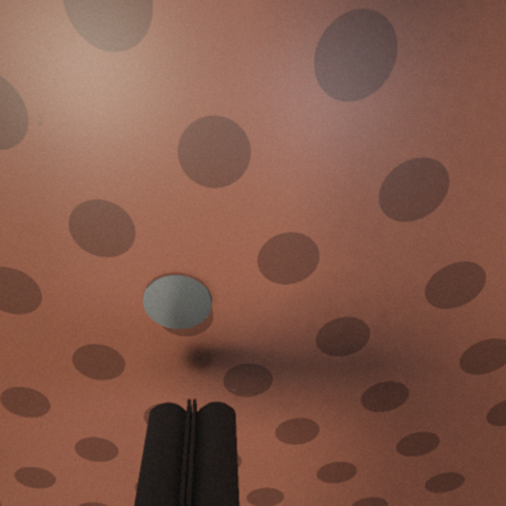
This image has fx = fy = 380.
[INFO] pixel x=417, y=91 left or right of hand: Right
[INFO] lateral move to align with the coin seen at x=177, y=300: Left by 0.2 inches
[INFO] side offset from the fingertips to pixel x=85, y=3: Left by 0.8 inches
[INFO] the coin seen at x=177, y=300 approach-axis distance ahead of gripper: 1.0 inches
